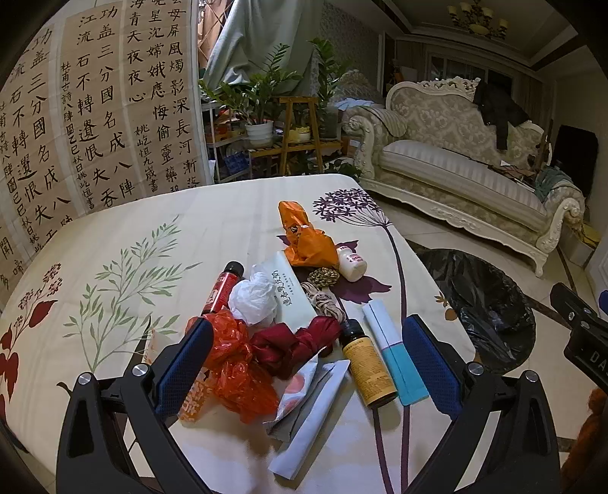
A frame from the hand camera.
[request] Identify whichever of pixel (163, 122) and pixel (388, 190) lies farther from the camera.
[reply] Pixel (388, 190) is the more distant one.
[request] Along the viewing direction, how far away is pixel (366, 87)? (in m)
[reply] 3.05 m from the camera.
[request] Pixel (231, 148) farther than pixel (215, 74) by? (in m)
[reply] Estimated 0.40 m.
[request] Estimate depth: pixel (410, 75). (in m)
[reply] I'd say 3.47 m.
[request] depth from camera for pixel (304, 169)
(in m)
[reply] 1.38 m.
